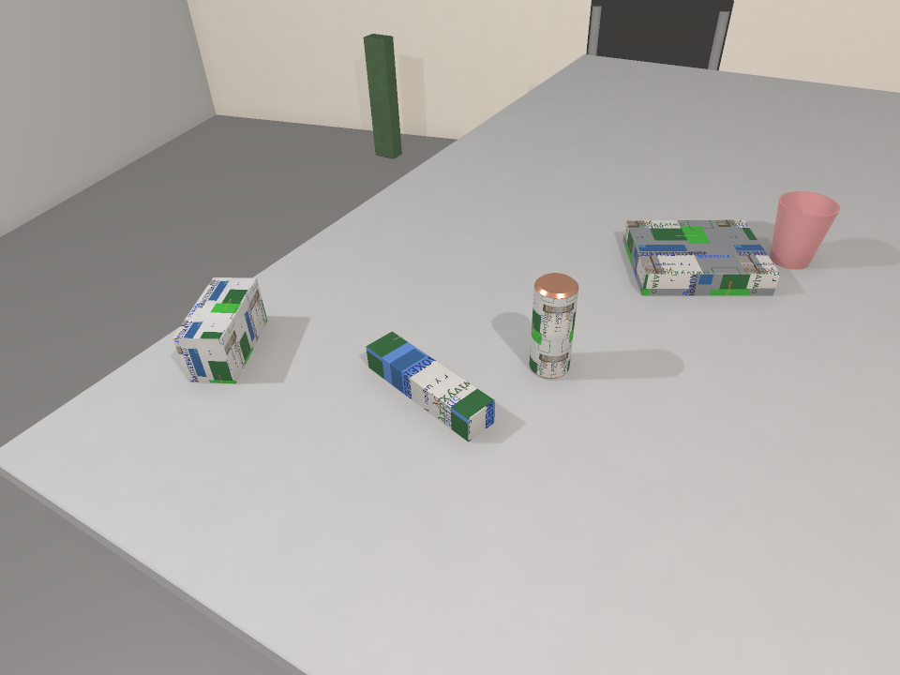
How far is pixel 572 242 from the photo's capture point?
43.51 inches

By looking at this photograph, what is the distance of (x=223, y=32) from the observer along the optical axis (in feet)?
11.219

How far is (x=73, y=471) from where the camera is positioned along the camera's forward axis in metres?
0.733

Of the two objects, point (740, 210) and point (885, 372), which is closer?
point (885, 372)

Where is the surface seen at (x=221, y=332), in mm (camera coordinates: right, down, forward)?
(-287, -6, 804)

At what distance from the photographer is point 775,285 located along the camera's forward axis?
0.952 metres

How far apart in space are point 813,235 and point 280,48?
122.60 inches

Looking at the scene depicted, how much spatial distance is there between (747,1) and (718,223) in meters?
2.058

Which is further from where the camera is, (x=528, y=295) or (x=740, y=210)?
(x=740, y=210)

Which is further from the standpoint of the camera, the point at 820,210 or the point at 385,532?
the point at 820,210

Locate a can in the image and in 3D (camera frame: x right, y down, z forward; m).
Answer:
(552, 324), at (0.124, -0.015, 0.774)

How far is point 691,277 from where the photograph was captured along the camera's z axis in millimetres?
950

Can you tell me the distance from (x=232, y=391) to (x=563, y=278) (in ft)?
1.466

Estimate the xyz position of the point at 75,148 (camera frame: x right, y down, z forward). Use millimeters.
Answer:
(-1703, -859, 2906)

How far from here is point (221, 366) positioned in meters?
0.823

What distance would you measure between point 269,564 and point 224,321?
33.1 centimetres

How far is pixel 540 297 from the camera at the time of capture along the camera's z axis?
2.496ft

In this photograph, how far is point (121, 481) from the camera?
71.9 centimetres
